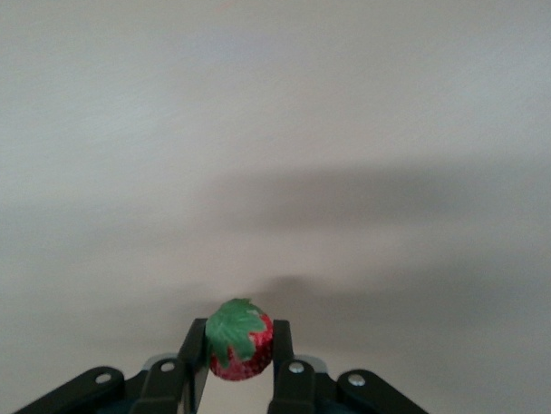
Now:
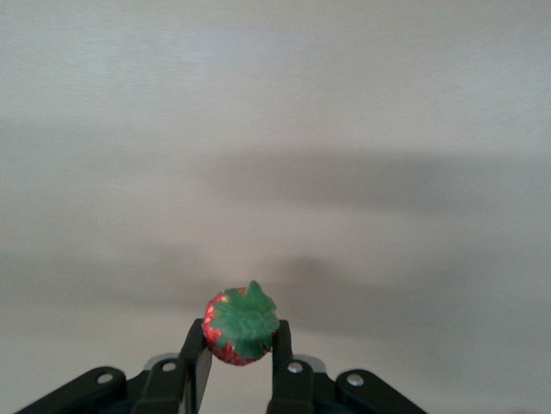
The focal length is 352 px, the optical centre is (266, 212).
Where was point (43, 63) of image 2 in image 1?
[86, 114]
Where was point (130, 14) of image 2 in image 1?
[170, 49]
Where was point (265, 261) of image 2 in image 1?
[346, 284]
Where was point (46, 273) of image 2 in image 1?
[109, 336]
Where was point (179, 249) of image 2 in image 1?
[250, 285]
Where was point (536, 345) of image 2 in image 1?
out of view
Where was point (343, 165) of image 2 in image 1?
[414, 164]
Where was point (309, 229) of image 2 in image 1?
[389, 240]
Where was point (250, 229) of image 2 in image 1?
[324, 250]
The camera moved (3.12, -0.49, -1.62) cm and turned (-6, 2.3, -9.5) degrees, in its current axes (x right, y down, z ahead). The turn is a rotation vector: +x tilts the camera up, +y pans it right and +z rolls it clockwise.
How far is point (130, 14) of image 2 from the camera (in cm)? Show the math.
Same point in image 1: (170, 49)
Lens distortion: small
Corrected for the turn = (170, 49) rotated by (6, -2.3, 9.5) degrees = (182, -16)
Parallax in x = 182 - 130 = 52 px
Pixels from centre = 182 - 266 = -84 px
Depth = (focal length · move right - pixels from centre · move ahead) / parallax = (352 · 3.12 - (-84) · (-1.62)) / 52 = (1098.24 - 136.08) / 52 = 962.16 / 52 = 18.5 cm
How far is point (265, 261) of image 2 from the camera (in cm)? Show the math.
Same point in image 1: (346, 284)
Lens distortion: small
Corrected for the turn = (346, 284) rotated by (6, -2.3, 9.5) degrees = (320, 257)
Parallax in x = 320 - 265 = 55 px
Pixels from centre = 320 - 266 = 54 px
Depth = (focal length · move right - pixels from centre · move ahead) / parallax = (352 · 3.12 - 54 · (-1.62)) / 55 = (1098.24 - (-87.48)) / 55 = 1185.72 / 55 = 21.6 cm
